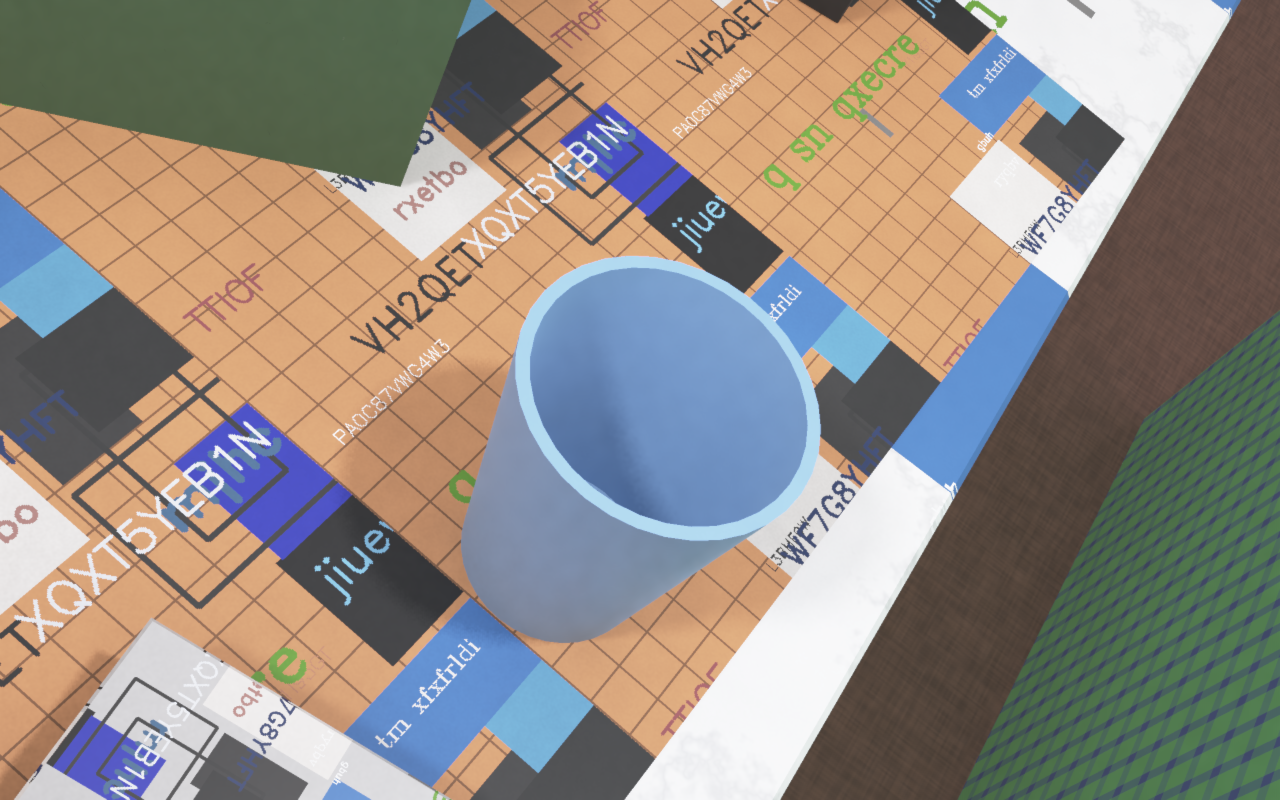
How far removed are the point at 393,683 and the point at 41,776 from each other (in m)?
0.084

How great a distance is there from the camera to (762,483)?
342 millimetres

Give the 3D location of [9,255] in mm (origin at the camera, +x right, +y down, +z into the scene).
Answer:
(-150, -34, 377)

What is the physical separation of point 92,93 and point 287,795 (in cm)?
18.8

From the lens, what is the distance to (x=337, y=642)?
357mm

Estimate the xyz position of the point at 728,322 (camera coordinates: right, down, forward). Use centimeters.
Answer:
(1.9, -1.7, 34.8)

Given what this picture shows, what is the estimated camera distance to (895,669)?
148.6 cm

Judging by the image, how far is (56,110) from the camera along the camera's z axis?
1.310 feet

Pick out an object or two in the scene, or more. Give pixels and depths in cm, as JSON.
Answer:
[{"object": "cup", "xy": [643, 432], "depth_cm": 37.9}]

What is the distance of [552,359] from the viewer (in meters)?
0.351

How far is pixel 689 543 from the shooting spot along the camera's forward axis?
0.310 meters

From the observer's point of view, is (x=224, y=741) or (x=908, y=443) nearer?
(x=224, y=741)

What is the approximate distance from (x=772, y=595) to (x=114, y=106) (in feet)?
0.678

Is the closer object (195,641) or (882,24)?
(195,641)

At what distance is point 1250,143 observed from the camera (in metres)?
2.095

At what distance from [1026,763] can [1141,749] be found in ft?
0.679

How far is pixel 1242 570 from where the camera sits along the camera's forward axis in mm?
1206

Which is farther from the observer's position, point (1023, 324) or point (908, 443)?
point (1023, 324)
